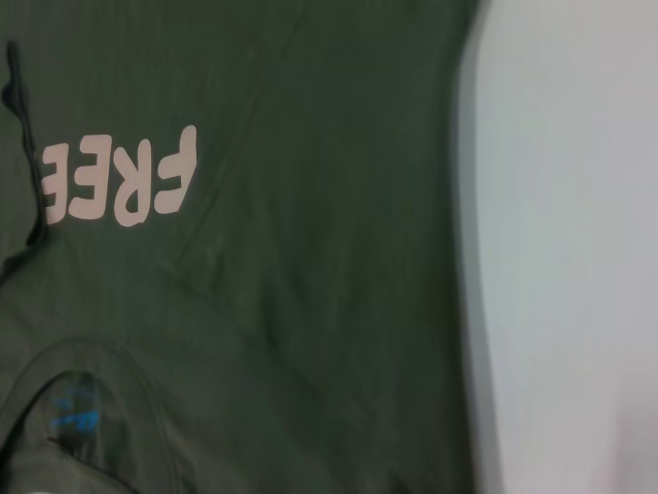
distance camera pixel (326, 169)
Maybe 288 millimetres.
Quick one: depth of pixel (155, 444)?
327 millimetres.
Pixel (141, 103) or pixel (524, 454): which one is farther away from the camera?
Pixel (141, 103) is deeper.
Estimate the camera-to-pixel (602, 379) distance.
Roughly 216 millimetres.
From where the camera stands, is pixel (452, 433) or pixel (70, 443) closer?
Pixel (452, 433) sits closer.
